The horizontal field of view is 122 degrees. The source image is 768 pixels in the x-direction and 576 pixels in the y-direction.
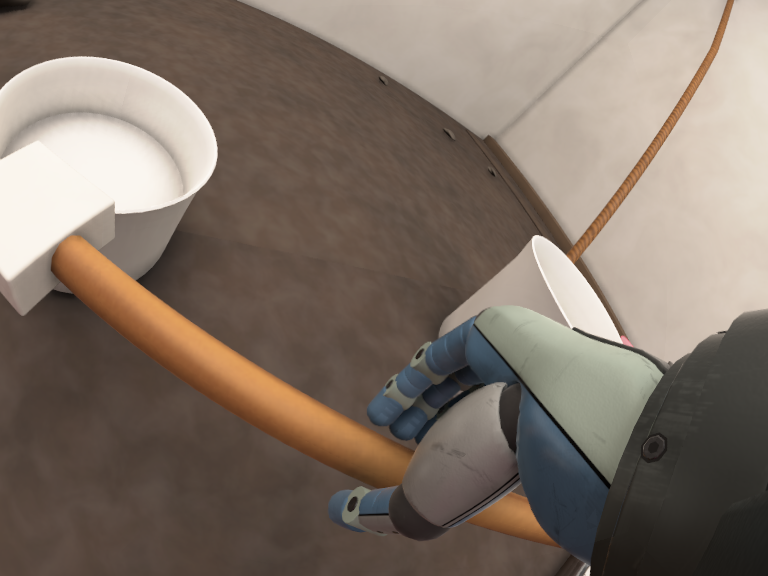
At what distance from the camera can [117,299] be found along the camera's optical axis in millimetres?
112

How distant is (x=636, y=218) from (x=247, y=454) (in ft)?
6.704

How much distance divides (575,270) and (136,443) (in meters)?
0.709

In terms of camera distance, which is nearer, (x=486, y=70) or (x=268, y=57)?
(x=268, y=57)

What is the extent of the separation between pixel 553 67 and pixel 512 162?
749mm

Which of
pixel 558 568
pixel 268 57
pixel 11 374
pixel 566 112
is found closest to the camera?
pixel 11 374

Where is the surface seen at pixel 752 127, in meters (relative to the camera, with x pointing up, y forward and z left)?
(0.840, 1.035, -1.929)

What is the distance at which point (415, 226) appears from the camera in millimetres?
810

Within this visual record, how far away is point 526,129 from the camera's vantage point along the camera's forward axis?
7.150 feet

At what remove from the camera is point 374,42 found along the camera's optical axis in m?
1.562

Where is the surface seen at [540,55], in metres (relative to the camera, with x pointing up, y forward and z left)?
(1.478, 1.813, -0.995)

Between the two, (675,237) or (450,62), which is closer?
(675,237)

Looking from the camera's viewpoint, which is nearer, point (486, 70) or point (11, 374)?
point (11, 374)

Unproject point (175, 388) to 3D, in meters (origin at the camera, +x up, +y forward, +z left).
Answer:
(-0.094, 0.290, 0.195)

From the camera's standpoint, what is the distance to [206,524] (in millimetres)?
234

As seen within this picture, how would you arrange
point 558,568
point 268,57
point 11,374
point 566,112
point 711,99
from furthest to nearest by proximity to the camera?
point 566,112 > point 711,99 > point 268,57 > point 558,568 > point 11,374

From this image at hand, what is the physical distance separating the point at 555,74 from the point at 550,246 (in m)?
2.127

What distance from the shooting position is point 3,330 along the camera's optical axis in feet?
0.631

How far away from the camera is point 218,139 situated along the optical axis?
0.550 meters

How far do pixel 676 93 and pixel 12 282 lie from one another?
98.36 inches

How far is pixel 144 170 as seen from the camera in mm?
325

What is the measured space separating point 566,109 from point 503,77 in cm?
46.8

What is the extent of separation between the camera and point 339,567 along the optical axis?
0.906 feet
